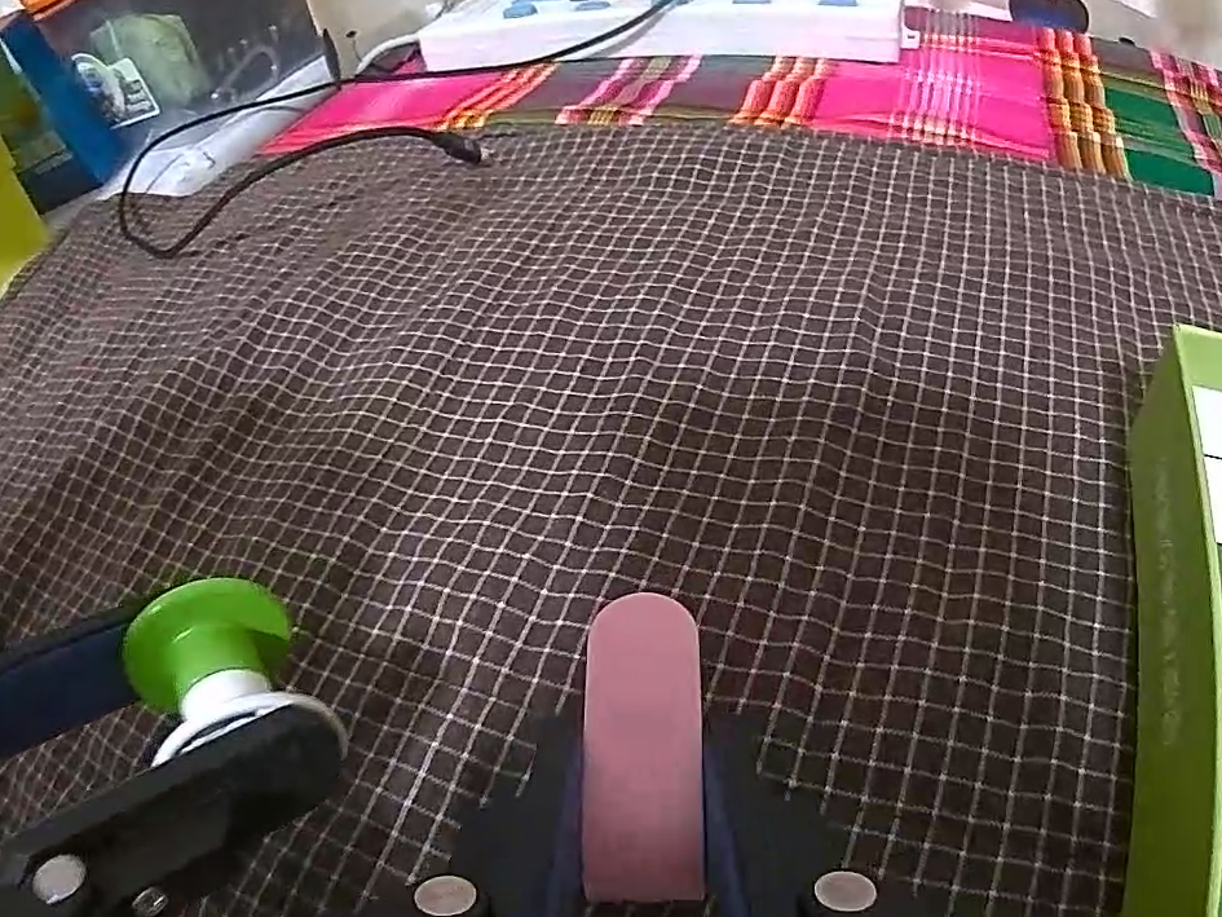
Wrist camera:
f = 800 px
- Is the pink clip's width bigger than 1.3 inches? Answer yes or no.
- no
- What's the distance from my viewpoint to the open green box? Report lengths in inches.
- 4.5 inches
